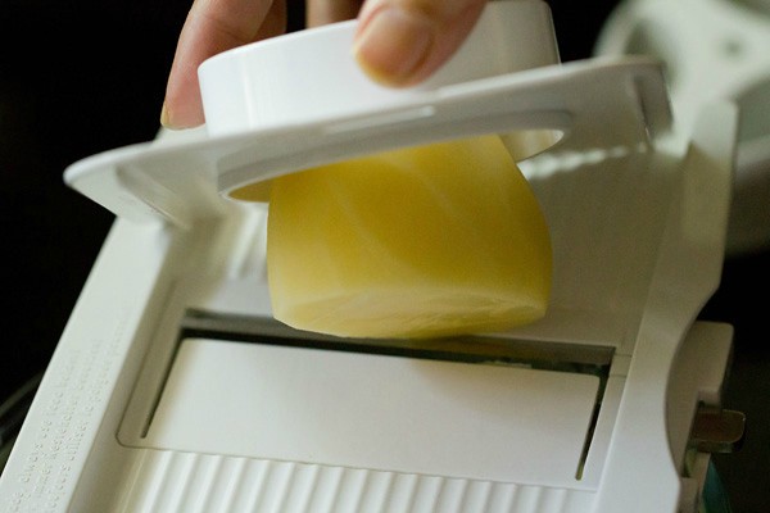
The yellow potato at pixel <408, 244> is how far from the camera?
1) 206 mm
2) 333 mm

2) 333 mm

